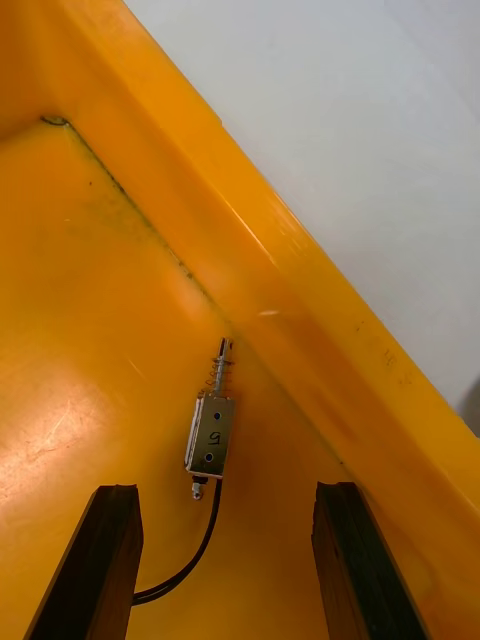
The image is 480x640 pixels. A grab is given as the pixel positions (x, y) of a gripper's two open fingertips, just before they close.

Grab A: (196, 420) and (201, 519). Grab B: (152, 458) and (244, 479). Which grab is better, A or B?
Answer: B

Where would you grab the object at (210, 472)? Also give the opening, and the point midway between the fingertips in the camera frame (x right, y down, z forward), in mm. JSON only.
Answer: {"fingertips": [[168, 431], [241, 445]], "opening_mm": 30, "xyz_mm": [-10, 52, 159]}

